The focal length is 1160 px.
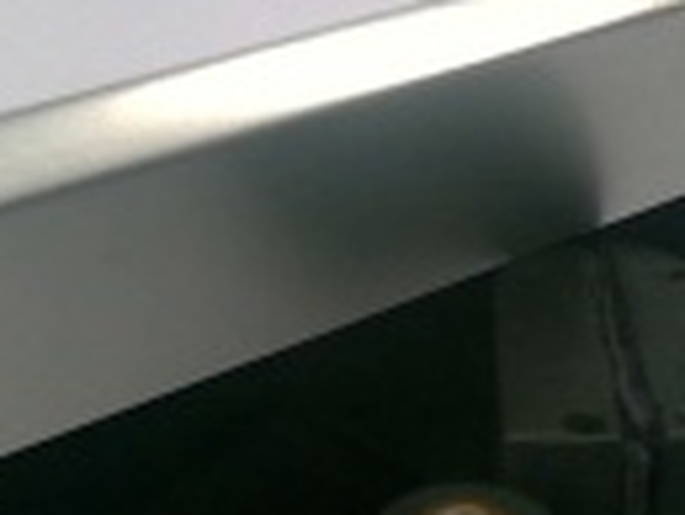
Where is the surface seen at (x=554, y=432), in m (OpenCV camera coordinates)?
(0.014, 0.011, 0.074)

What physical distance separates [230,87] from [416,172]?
0.064 ft

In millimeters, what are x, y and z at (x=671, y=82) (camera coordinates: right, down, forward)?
(31, -16, 105)

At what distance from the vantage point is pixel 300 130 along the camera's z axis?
0.288 ft

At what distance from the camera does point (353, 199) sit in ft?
0.323

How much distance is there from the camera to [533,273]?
9.8 cm

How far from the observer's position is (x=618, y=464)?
0.074 meters

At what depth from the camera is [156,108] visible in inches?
3.36

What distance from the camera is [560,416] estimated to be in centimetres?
7.6

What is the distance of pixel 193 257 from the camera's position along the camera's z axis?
0.312 feet

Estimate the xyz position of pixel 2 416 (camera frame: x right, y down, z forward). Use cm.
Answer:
(-2.8, 1.3, 10.1)

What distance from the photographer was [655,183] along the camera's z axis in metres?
0.101

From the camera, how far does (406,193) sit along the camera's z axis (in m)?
0.101
